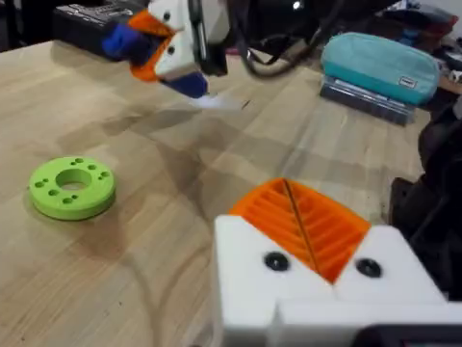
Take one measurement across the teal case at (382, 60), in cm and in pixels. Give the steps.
Physical size ≈ 11.6 cm
Opposite edges: (372, 90), (390, 40)
Apparent size = √((390 - 372)² + (90 - 40)²) = 53 px
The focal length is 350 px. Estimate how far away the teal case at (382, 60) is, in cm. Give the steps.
Depth = focal length · physical size / apparent size = 350 · 11.6 / 53 = 76.6 cm
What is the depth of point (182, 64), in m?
0.400
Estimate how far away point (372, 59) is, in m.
0.750
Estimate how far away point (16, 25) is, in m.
2.608
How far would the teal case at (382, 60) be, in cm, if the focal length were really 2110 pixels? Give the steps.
Depth = focal length · physical size / apparent size = 2110 · 11.6 / 53 = 461.8 cm
